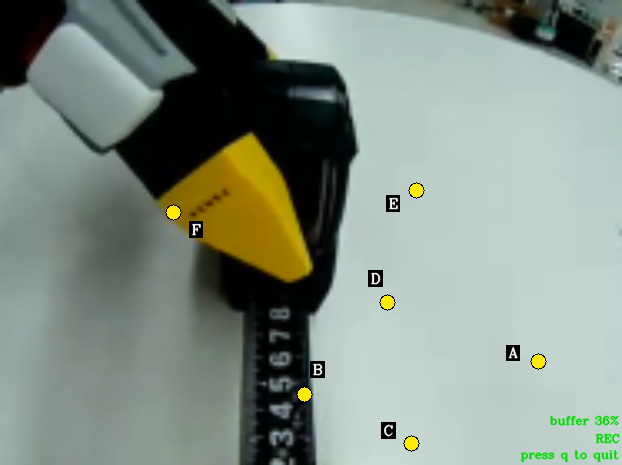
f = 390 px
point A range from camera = 16 cm
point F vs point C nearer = Point F
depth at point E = 23 cm
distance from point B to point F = 7 cm
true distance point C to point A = 8 cm
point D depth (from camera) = 17 cm
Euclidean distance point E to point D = 8 cm
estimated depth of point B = 12 cm
